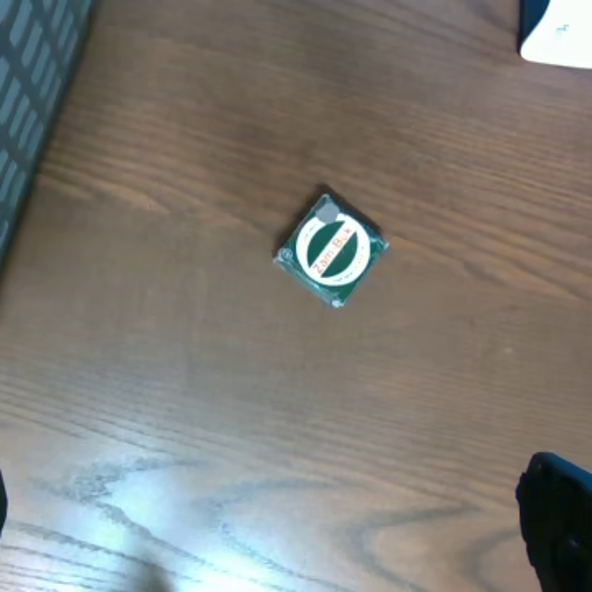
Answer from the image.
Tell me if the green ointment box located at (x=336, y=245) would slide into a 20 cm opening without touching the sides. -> yes
